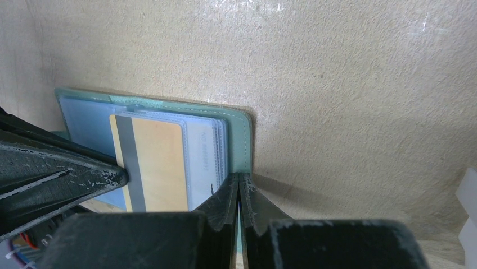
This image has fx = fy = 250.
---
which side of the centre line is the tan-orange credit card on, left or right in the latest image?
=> left
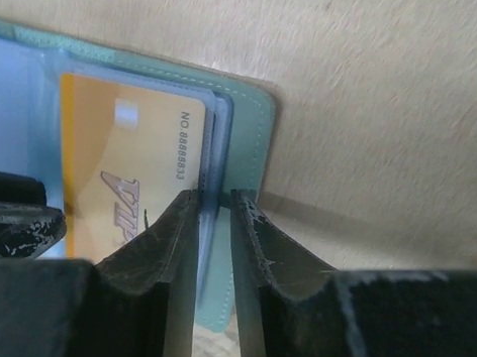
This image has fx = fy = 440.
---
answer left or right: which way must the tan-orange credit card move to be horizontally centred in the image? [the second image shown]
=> right
